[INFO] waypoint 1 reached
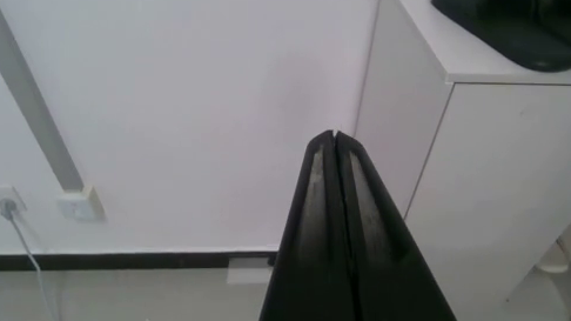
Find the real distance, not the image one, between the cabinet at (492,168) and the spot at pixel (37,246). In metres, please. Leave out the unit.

0.986

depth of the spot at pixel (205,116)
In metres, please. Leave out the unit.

0.676

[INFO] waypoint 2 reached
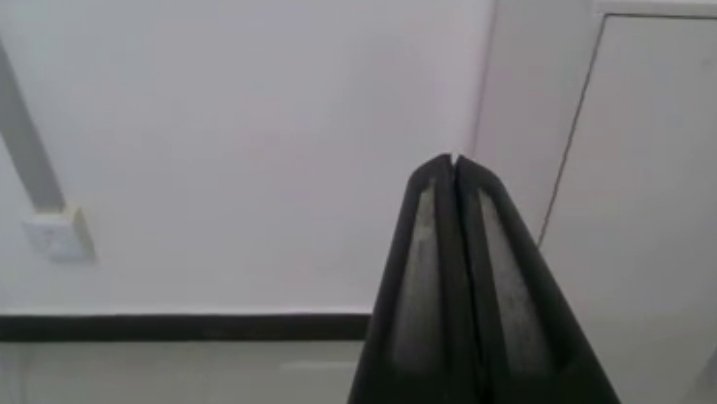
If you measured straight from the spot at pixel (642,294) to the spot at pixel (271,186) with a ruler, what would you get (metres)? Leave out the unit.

0.476

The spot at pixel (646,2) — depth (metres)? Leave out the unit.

0.374

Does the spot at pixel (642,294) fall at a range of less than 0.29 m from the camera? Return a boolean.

false

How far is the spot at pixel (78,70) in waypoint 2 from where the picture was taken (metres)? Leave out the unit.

0.724

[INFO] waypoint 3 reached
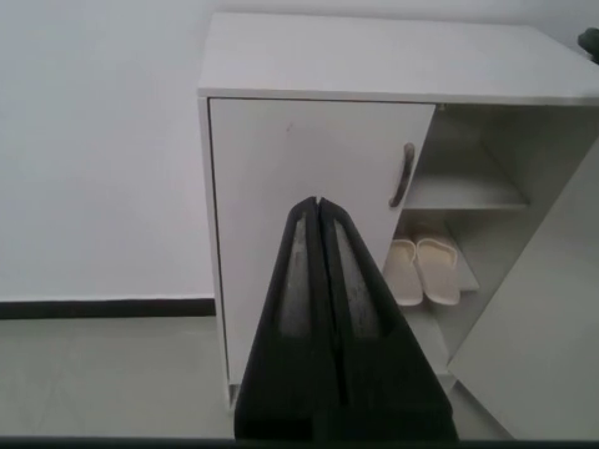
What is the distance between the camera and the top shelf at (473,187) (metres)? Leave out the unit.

0.655

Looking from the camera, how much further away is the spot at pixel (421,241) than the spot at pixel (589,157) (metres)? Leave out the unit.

0.275

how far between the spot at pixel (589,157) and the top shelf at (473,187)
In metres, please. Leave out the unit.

0.166

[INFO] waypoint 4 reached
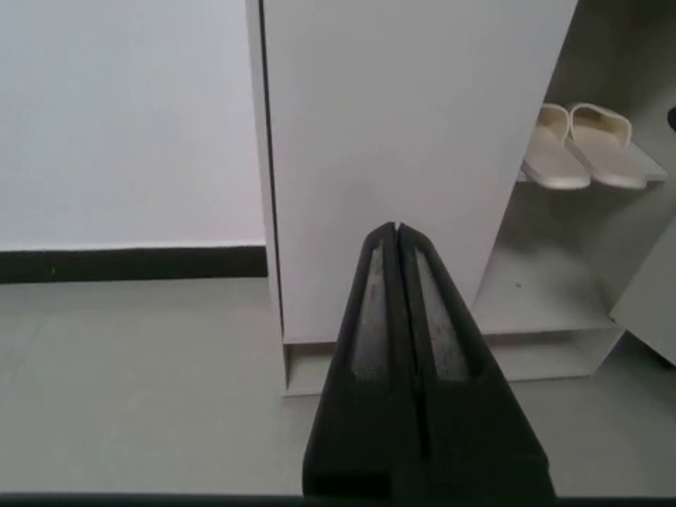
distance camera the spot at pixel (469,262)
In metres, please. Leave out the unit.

0.501

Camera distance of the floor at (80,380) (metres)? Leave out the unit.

0.683

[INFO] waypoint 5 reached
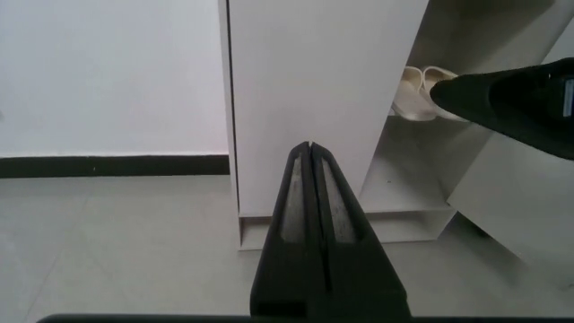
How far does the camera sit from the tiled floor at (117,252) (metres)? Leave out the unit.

0.648

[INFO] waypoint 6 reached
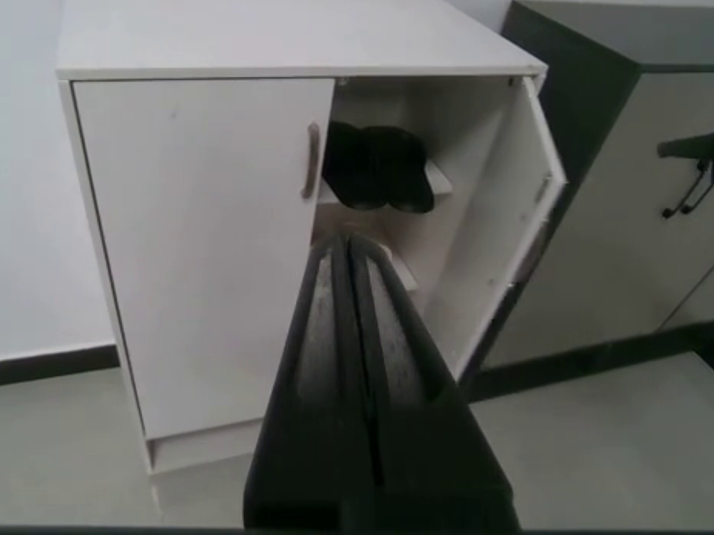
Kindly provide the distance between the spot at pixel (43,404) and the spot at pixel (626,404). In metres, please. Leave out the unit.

1.260

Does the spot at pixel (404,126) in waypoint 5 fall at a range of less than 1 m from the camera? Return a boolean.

true

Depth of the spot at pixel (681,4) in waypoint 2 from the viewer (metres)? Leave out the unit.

0.375

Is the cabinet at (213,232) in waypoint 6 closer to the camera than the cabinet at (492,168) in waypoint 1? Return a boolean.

false

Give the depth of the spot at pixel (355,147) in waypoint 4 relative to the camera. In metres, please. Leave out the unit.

0.391

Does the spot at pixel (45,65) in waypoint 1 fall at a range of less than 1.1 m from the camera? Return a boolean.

true

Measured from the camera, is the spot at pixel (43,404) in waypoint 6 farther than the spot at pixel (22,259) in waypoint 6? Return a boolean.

true

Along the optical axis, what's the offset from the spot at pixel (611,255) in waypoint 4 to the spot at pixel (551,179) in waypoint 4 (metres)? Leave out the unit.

-0.161

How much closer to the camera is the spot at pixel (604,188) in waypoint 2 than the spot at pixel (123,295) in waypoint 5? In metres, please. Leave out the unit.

0.107

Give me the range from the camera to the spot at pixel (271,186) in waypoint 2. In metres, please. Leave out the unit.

0.843

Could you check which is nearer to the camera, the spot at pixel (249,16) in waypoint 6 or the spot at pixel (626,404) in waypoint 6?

spot at pixel (249,16) in waypoint 6

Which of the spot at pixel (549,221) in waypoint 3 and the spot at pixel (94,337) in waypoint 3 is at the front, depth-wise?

spot at pixel (549,221) in waypoint 3

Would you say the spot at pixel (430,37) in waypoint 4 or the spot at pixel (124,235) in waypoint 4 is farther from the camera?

spot at pixel (124,235) in waypoint 4

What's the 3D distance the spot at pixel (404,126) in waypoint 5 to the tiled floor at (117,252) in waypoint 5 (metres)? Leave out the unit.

0.793

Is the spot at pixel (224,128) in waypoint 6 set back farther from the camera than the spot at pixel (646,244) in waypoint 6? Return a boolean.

false

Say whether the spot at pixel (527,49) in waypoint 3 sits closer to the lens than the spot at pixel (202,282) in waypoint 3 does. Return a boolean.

true

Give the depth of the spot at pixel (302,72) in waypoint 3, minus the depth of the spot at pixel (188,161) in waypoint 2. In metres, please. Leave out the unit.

-0.399

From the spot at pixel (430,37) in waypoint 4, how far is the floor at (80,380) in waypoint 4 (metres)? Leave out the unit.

0.657

